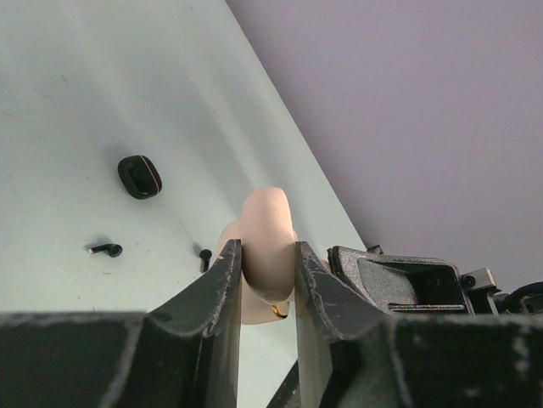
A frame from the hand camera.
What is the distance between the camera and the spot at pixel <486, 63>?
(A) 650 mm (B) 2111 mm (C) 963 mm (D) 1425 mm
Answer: (A) 650 mm
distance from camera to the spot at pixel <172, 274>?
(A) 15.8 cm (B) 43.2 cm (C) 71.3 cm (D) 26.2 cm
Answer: (B) 43.2 cm
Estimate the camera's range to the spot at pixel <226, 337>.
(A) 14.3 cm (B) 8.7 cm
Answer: (B) 8.7 cm
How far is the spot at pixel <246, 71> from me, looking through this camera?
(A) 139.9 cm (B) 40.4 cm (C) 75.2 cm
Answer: (C) 75.2 cm
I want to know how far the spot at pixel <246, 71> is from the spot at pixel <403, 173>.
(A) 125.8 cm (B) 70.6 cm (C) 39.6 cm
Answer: (C) 39.6 cm
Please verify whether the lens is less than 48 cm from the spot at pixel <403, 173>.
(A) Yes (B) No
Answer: (B) No
